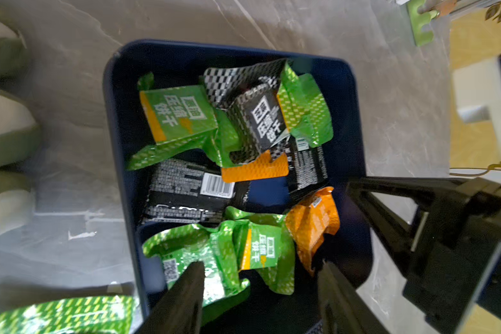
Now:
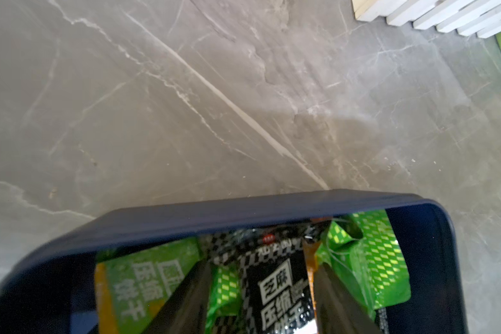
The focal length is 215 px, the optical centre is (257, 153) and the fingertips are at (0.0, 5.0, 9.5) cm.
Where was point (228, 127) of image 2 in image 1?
[235, 17]
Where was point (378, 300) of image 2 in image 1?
[315, 137]
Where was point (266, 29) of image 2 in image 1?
out of view
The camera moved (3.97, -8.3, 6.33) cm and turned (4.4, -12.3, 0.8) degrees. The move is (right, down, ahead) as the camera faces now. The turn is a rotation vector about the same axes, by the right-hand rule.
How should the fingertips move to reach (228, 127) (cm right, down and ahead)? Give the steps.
In image 1: (235, 17)
Lens distortion: small, but non-square pixels can throw off triangulation
Depth ≈ 13.7 cm
Right of the camera ≈ -1.9 cm
Down from the camera ≈ -1.5 cm
Offset = (right, down, depth) - fingertips = (-1.9, -1.5, 13.7) - (0.0, 5.0, 9.5) = (-1.9, -6.5, 4.2) cm
If I closed now, would that point be between the fingertips? no
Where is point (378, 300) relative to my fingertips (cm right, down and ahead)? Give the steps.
In image 1: (315, 137)
Lens distortion: small
Without the rotation = (315, 137) rotated by (-4.4, 12.3, -0.8) degrees = (368, 152)
Parallax in y = 152 - 300 = -148 px
Pixels from centre = 152 - 153 = -1 px
Depth = (focal length * move down - pixels from centre * move ahead) / parallax = (215 * (-8.3) - (-1) * 6.33) / (-148) = (-1784.5 - (-6.33)) / (-148) = -1778.17 / (-148) = 12.0 cm
Right of the camera ≈ 6.8 cm
Down from the camera ≈ 7.7 cm
Offset = (right, down, depth) - fingertips = (6.8, 7.7, 12.0) - (0.0, 5.0, 9.5) = (6.8, 2.7, 2.5) cm
If I closed now, would that point be between the fingertips? no
